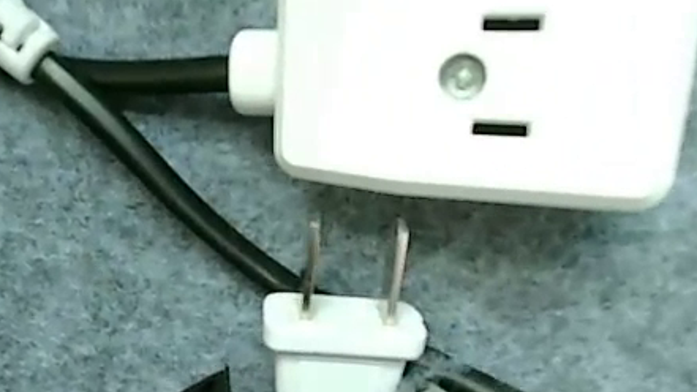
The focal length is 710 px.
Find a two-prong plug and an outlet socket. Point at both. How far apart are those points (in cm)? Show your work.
Two-prong plug: at (342, 346), depth ≈ 12.4 cm
Outlet socket: at (481, 70), depth ≈ 10.6 cm
Difference across the image ≈ 4.6 cm
Depth difference = 12.4 − 10.6 = 1.8 cm
Straight-line distance = √(difference across the image² + depth difference²) = √(4.6² + 1.8²) = 4.9 cm
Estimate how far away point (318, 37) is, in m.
0.108
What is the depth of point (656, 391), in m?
0.137
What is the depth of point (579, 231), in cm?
13.2
